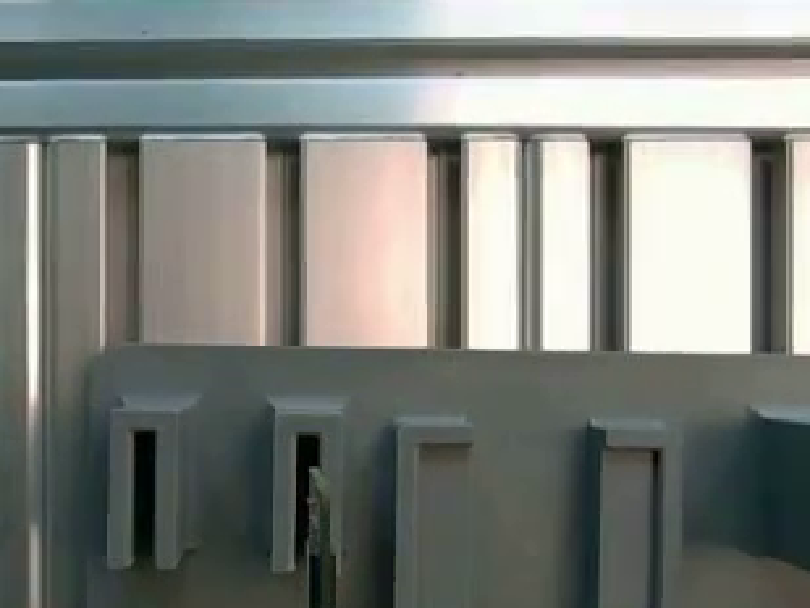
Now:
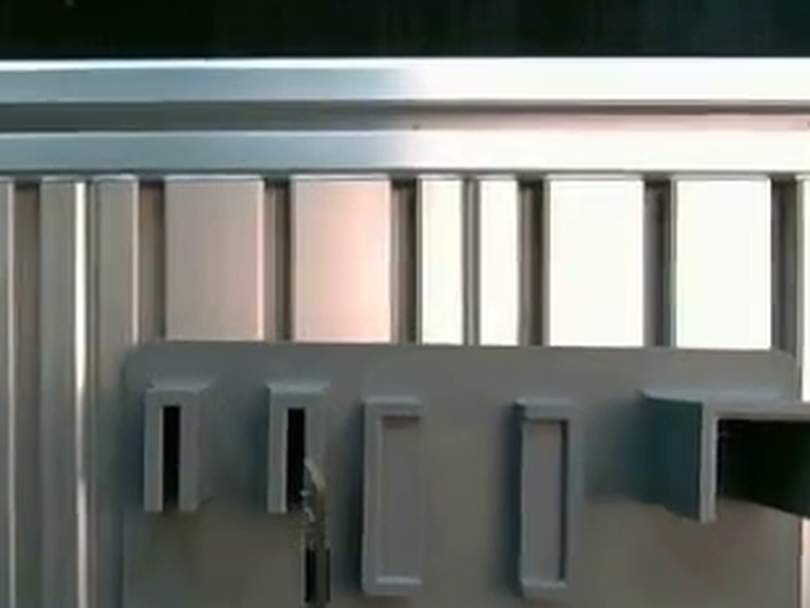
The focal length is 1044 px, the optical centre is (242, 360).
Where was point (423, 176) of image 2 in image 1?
[469, 136]
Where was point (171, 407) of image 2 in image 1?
[144, 432]
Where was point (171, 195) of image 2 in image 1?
[148, 159]
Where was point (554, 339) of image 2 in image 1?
[636, 344]
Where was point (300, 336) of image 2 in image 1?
[312, 340]
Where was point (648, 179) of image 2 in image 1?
[755, 139]
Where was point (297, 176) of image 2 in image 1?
[309, 135]
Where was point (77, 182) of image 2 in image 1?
[29, 143]
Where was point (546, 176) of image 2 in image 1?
[625, 136]
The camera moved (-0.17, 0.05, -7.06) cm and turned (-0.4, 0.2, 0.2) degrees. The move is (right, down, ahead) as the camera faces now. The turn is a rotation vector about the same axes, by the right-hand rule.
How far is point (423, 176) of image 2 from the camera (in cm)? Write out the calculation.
Match in image 1: (469, 136)
Lens distortion: small
Without the rotation = (469, 136) rotated by (0.4, -0.2, -0.2) degrees = (465, 128)
Parallax in y = 128 - 176 = -48 px
Pixels from centre = 128 - 360 = -232 px
Depth = (focal length * move down - pixels from centre * move ahead) / parallax = (1044 * 0.05 - (-232) * (-7.06)) / (-48) = (52.2 - 1637.92) / (-48) = -1585.72 / (-48) = 33.0 cm
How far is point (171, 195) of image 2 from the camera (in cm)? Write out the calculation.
Match in image 1: (148, 159)
Lens distortion: small
Without the rotation = (148, 159) rotated by (0.4, -0.2, -0.2) degrees = (143, 152)
Parallax in y = 152 - 195 = -43 px
Pixels from centre = 152 - 360 = -208 px
Depth = (focal length * move down - pixels from centre * move ahead) / parallax = (1044 * 0.05 - (-208) * (-7.06)) / (-43) = (52.2 - 1468.48) / (-43) = -1416.28 / (-43) = 32.9 cm
